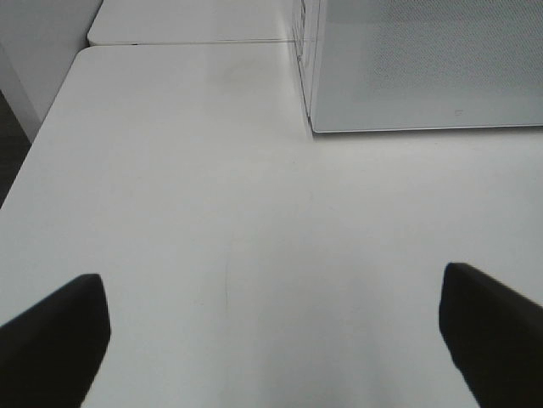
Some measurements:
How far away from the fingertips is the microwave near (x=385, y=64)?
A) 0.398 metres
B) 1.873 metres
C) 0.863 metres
A
